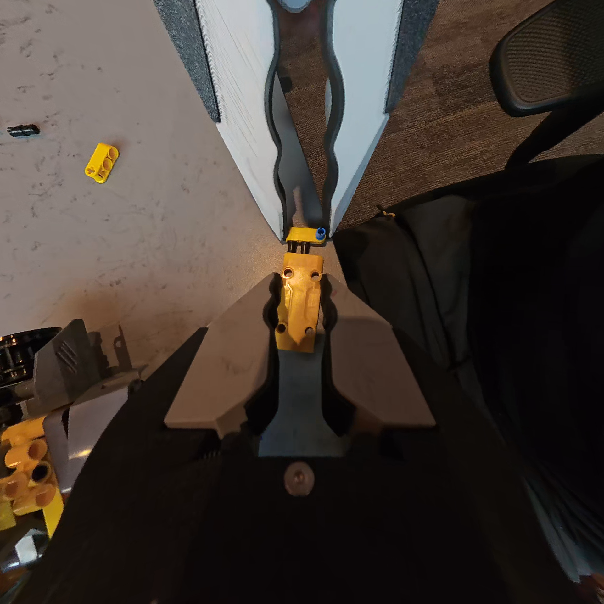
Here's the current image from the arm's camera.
more distant: the surface at 187,413 or the surface at 536,265	the surface at 536,265
the surface at 61,13 z-depth	16.8 cm
more distant of the surface at 253,570 / the surface at 484,431	the surface at 484,431
the surface at 304,370 depth from viewpoint	15.2 cm
